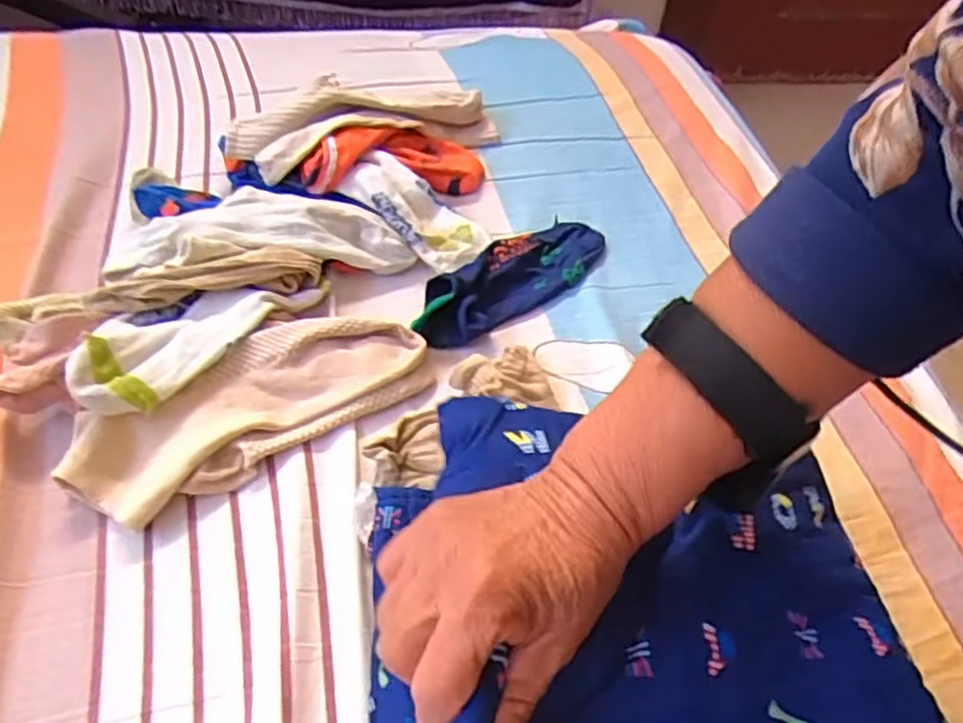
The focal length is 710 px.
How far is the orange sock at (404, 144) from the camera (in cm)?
60.8
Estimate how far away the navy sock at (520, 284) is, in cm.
54.8
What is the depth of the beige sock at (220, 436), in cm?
45.5
